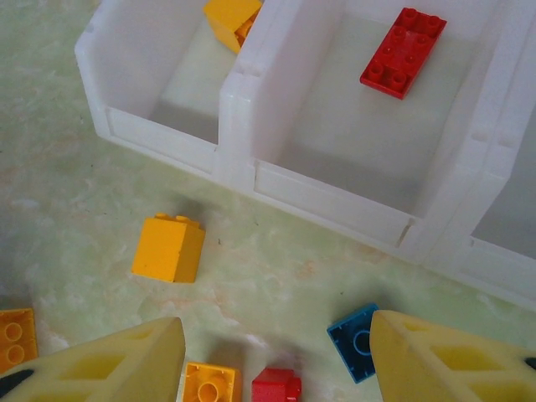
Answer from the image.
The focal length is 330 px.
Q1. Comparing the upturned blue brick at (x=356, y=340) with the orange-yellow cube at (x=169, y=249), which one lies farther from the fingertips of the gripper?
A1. the orange-yellow cube

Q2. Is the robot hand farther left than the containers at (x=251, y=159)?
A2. no

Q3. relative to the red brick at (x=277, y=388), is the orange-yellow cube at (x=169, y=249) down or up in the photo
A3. up

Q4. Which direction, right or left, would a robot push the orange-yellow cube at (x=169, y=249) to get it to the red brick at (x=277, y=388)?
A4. right

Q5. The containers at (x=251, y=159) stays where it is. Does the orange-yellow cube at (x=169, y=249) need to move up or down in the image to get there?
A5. up

